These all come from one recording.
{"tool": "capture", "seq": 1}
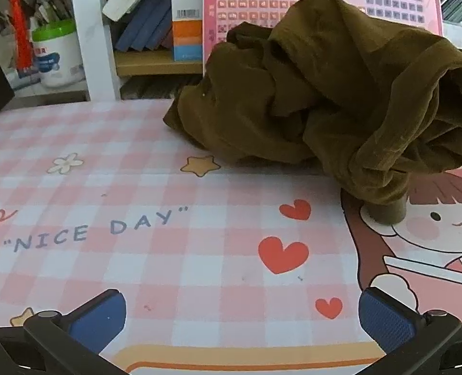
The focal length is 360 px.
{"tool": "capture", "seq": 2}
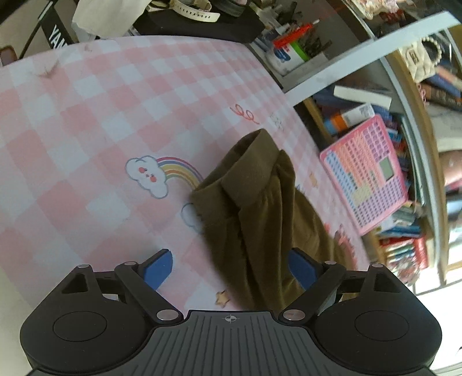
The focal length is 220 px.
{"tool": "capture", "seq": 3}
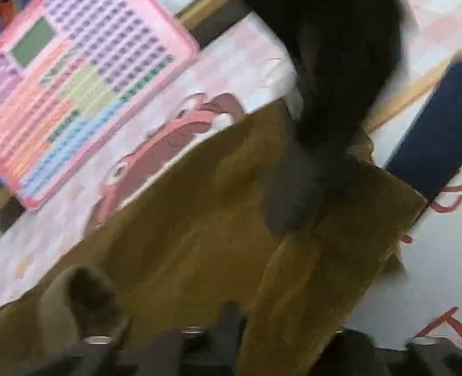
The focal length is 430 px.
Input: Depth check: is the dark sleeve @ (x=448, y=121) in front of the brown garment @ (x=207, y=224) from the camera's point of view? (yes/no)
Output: yes
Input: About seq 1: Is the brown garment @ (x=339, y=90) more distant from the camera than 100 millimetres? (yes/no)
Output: yes
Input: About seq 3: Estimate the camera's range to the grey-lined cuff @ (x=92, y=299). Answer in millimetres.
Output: around 245 millimetres
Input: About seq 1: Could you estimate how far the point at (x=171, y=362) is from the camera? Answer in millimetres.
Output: around 175 millimetres
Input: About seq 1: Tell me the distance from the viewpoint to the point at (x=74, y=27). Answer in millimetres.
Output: around 476 millimetres
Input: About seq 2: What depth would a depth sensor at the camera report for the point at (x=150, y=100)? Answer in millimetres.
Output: around 190 millimetres
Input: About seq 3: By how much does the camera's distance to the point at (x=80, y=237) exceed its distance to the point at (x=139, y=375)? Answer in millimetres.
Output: around 320 millimetres
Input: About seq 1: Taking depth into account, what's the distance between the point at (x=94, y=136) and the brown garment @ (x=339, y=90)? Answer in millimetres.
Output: around 266 millimetres
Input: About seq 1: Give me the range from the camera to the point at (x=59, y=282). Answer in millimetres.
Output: around 218 millimetres
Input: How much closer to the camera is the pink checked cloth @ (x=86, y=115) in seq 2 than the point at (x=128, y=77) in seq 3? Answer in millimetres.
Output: 369 millimetres
